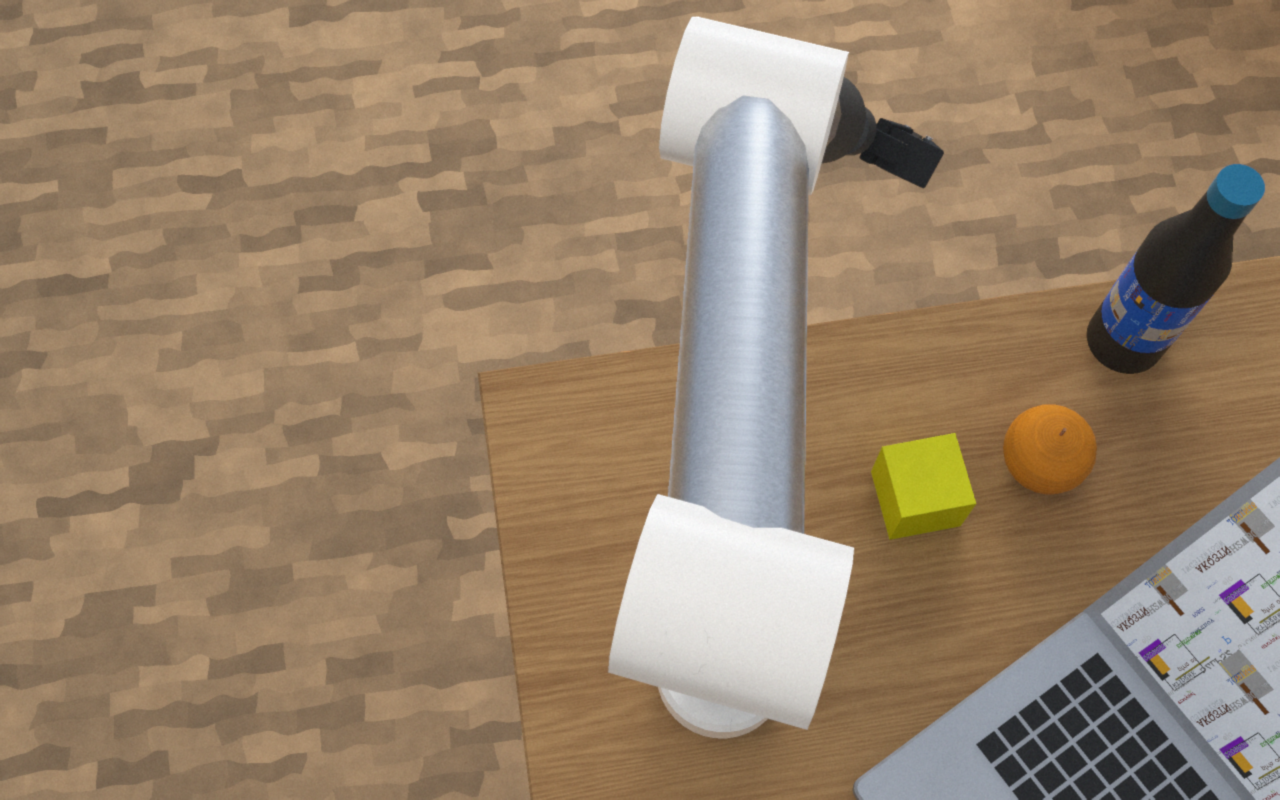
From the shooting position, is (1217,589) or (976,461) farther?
(976,461)

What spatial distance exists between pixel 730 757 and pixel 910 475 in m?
0.234

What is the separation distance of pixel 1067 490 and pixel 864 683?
20.4 centimetres

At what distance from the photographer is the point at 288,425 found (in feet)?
6.218

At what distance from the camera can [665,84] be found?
2099 millimetres

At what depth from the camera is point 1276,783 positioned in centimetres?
93.4

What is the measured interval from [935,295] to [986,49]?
426mm

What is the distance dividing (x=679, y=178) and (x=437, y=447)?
52.7cm

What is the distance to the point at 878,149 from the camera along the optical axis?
0.822 meters

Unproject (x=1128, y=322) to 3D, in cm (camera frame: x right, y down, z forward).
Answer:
(35.5, -5.6, 102.6)

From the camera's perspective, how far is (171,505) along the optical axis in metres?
1.853

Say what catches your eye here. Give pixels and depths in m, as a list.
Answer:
- block (922,486): 0.997 m

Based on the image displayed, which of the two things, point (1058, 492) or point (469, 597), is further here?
point (469, 597)

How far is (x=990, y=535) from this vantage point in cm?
104.0

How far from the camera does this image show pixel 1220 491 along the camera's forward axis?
105.2 centimetres

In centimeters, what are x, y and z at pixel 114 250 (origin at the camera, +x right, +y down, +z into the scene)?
(-74.3, -21.1, 199.7)

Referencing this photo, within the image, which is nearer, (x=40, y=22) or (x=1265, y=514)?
(x=1265, y=514)

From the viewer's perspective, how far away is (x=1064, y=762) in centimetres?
96.5
